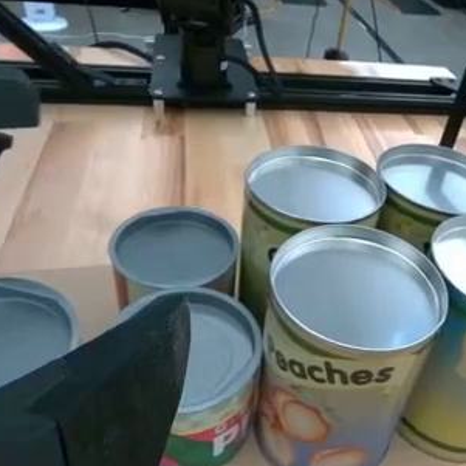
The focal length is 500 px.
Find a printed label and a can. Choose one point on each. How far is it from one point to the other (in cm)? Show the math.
Printed label: at (330, 403), depth ≈ 18.4 cm
Can: at (358, 288), depth ≈ 19.1 cm
Difference in the image plane ≈ 4.3 cm
Depth difference = 19.1 - 18.4 = 0.7 cm
Distance = √(difference in the image plane² + depth difference²) = √(4.3² + 0.7²) = 4.4 cm
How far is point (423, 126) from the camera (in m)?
0.65
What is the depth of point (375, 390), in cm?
17.9
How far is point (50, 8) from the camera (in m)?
0.83
